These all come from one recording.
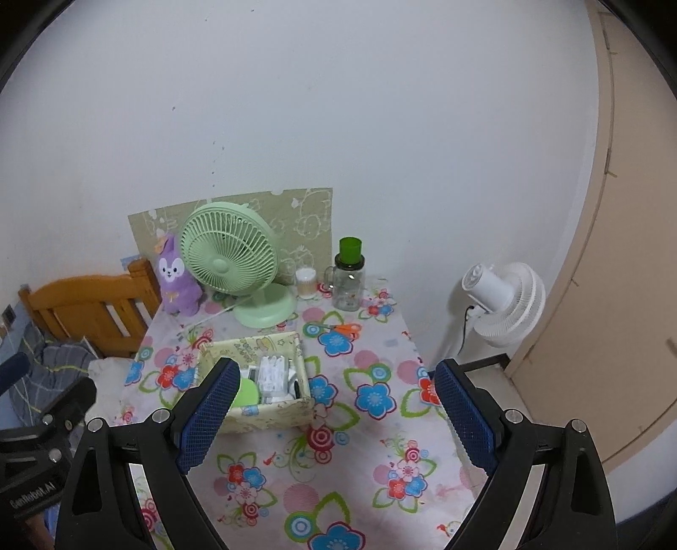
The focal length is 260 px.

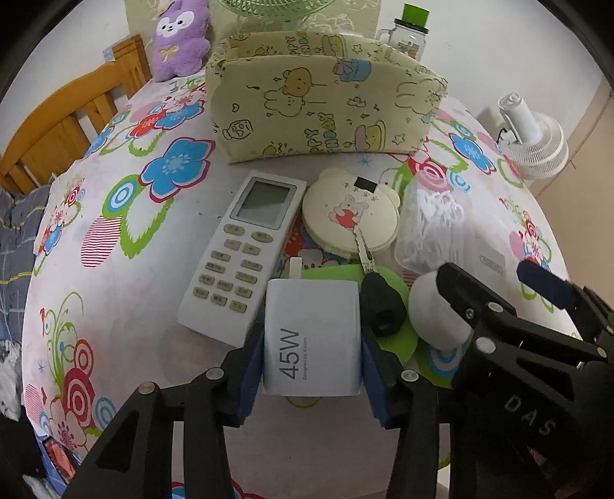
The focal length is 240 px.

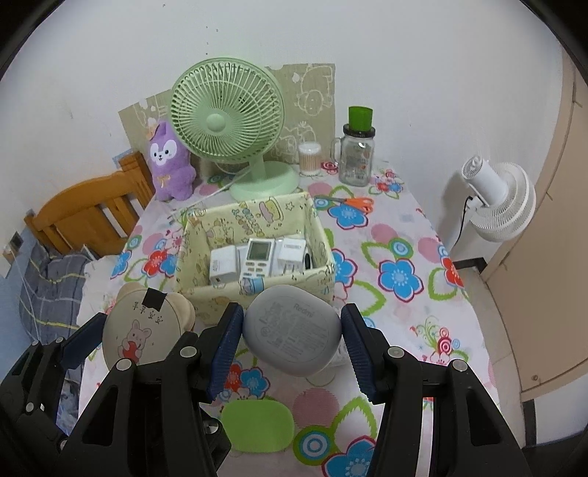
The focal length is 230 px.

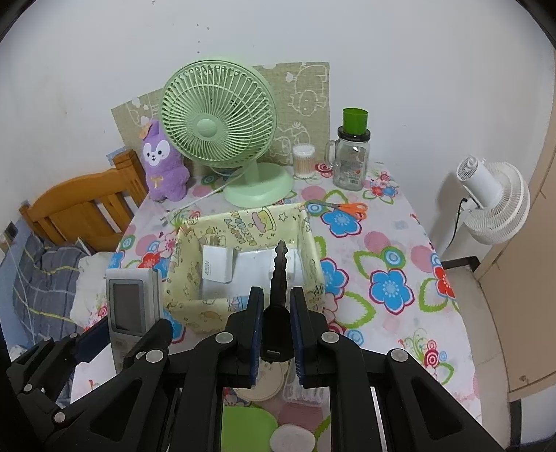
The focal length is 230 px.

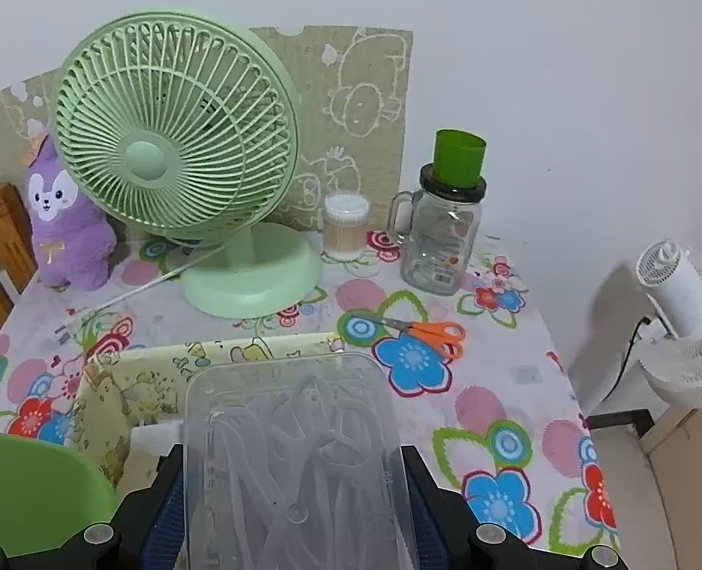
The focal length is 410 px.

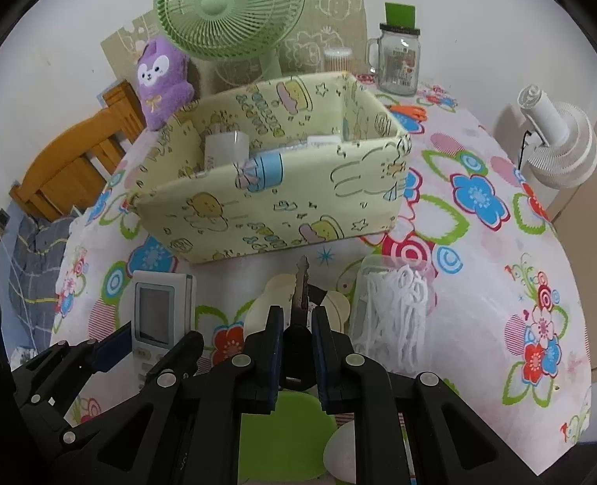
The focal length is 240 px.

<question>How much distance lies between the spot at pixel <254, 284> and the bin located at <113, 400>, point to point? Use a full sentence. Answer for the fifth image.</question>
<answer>The spot at pixel <254, 284> and the bin located at <113, 400> sit about 212 millimetres from each other.</answer>
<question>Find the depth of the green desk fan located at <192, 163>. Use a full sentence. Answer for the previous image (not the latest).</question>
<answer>The camera sees the green desk fan located at <192, 163> at a depth of 272 millimetres.</answer>
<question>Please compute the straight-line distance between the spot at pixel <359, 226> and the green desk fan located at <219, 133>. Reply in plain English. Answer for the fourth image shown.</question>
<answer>Straight-line distance, the spot at pixel <359, 226> to the green desk fan located at <219, 133>: 311 millimetres.</answer>
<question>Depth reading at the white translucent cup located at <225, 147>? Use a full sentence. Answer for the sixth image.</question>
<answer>The estimated depth of the white translucent cup located at <225, 147> from the camera is 228 millimetres.</answer>
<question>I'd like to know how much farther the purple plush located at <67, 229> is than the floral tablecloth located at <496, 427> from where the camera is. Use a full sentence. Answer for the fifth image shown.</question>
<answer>The additional distance from the camera to the purple plush located at <67, 229>, beyond the floral tablecloth located at <496, 427>, is 63 millimetres.</answer>
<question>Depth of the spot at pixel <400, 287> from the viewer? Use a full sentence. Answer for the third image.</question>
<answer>Along the camera's viewing axis, the spot at pixel <400, 287> is 329 millimetres out.</answer>
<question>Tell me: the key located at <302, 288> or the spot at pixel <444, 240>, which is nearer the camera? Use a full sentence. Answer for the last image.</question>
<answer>Of the key located at <302, 288> and the spot at pixel <444, 240>, the camera is closer to the key located at <302, 288>.</answer>
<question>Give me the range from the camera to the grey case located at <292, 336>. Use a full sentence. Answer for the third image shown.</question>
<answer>From the look of it, the grey case located at <292, 336> is 107 millimetres from the camera.</answer>
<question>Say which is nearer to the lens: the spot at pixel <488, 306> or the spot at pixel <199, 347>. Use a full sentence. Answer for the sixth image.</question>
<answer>Of the spot at pixel <488, 306> and the spot at pixel <199, 347>, nearest the camera position is the spot at pixel <199, 347>.</answer>
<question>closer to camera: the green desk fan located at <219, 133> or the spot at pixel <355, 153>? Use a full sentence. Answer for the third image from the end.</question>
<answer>Of the green desk fan located at <219, 133> and the spot at pixel <355, 153>, the one in front from the camera's view is the green desk fan located at <219, 133>.</answer>
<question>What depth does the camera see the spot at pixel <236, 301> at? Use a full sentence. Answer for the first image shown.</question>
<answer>The distance between the camera and the spot at pixel <236, 301> comes out to 681 millimetres.</answer>
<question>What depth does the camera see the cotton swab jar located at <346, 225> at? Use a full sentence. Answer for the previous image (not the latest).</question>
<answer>Relative to the camera, the cotton swab jar located at <346, 225> sits at a depth of 484 millimetres.</answer>
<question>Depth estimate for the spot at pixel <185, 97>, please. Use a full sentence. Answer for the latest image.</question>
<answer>The range from the camera to the spot at pixel <185, 97> is 387 millimetres.</answer>
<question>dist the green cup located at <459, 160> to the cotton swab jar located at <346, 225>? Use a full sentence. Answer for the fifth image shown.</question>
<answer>Going straight from the green cup located at <459, 160> to the cotton swab jar located at <346, 225> covers 161 millimetres.</answer>
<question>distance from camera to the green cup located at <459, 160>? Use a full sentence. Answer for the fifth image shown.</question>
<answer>From the lens, the green cup located at <459, 160> is about 383 millimetres away.</answer>
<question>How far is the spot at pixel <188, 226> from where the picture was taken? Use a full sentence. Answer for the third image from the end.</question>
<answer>The depth of the spot at pixel <188, 226> is 342 millimetres.</answer>
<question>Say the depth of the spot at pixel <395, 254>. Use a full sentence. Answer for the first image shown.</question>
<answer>Relative to the camera, the spot at pixel <395, 254> sits at a depth of 772 millimetres.</answer>
